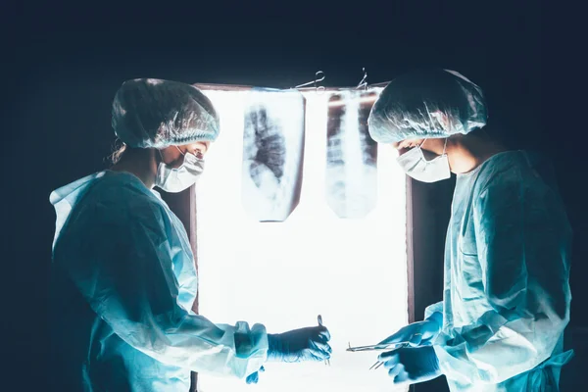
Prompt: I need to know which is larger in reality, the surgical cap at x=427, y=107 or the chest x-ray film at x=272, y=153. Reply in plain English.
Response: In the comparison of the surgical cap at x=427, y=107 and the chest x-ray film at x=272, y=153, the larger is the chest x-ray film.

Prompt: To pick up the white face mask at x=424, y=166, how wide is it across in feet? Reply in plain English.
Response: Side to side, the width of the white face mask at x=424, y=166 is about 0.5 feet.

